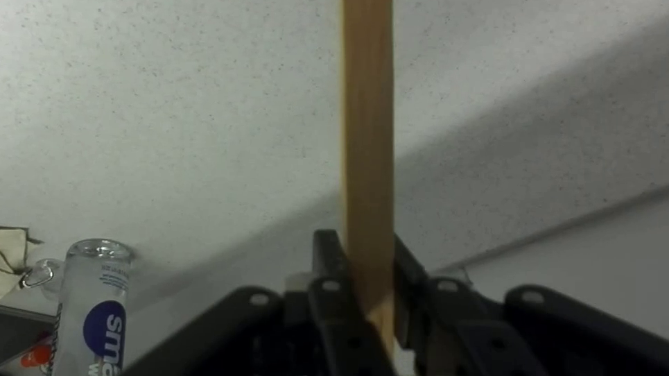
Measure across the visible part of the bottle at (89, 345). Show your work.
Actual size ≈ 7.1 cm
Edge pixels: (52, 340), (123, 350)
Size in the image = sqrt((123 - 52)^2 + (350 - 340)^2) = 72 px
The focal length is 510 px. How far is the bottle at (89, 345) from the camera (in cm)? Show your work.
Distance = focal length * actual size / size in the image = 510 * 7.1 / 72 = 50.3 cm
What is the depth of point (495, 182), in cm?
43.1
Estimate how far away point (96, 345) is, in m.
0.507
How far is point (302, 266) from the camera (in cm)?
55.0
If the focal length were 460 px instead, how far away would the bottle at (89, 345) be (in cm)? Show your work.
Distance = focal length * actual size / size in the image = 460 * 7.1 / 72 = 45.4 cm
